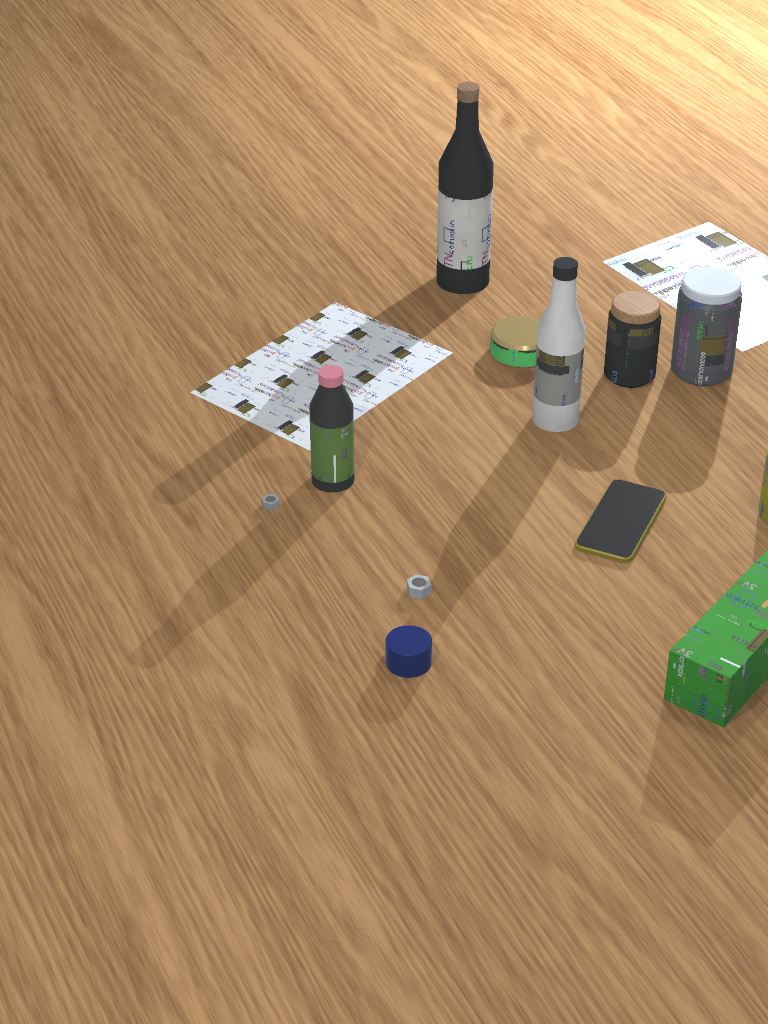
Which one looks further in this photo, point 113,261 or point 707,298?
point 113,261

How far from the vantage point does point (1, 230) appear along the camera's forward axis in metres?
2.902

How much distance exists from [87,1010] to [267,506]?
76.1 centimetres

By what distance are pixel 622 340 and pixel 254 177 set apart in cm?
79.2

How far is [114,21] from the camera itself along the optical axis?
352.2 centimetres

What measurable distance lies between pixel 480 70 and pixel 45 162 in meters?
0.787

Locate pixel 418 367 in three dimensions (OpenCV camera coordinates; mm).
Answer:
(46, -194, 2602)

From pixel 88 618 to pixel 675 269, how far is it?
3.572ft

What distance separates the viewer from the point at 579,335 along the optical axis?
240.5cm

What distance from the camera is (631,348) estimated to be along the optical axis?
8.266 feet

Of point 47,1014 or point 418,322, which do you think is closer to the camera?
point 47,1014

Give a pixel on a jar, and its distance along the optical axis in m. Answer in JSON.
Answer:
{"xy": [632, 339], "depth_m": 2.511}

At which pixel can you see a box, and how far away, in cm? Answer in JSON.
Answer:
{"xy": [724, 651], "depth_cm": 203.6}

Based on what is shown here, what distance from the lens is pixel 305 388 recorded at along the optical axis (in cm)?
256.2

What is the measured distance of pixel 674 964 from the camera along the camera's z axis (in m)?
1.794

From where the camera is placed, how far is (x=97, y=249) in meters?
2.857

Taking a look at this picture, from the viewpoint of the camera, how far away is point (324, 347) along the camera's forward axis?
2.642 m

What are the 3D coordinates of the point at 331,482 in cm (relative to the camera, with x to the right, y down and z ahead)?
(-6.4, -3.6, 236.9)
